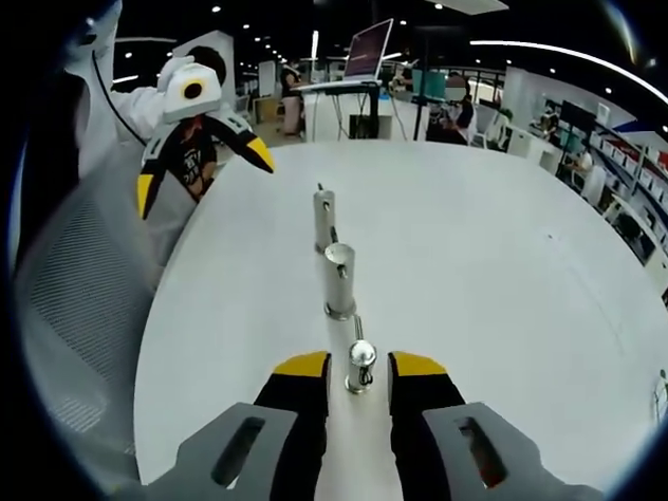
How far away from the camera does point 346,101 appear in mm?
1704

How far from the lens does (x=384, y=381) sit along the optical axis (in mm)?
136

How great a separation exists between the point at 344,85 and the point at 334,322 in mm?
659

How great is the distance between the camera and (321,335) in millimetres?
166

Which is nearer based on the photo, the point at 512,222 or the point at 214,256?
the point at 214,256

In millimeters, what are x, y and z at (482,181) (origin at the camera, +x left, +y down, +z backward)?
(-319, -153, -390)

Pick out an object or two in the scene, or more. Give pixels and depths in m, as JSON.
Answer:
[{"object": "cotter pin", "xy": [357, 329], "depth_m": 0.168}]

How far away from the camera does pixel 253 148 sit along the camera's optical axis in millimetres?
229

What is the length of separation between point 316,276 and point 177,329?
0.151 metres

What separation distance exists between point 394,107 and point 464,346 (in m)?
2.202

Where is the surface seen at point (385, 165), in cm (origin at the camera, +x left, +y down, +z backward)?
(-10.3, -17.4, -42.4)

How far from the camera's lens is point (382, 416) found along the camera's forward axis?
0.115 meters

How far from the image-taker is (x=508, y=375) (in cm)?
11.8

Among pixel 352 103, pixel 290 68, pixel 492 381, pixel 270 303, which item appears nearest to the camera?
pixel 492 381

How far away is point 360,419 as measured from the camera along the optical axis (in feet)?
0.379

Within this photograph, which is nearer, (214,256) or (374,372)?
(374,372)

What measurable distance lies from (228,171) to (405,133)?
1.947 metres

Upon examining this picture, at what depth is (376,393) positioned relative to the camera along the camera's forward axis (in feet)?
0.422
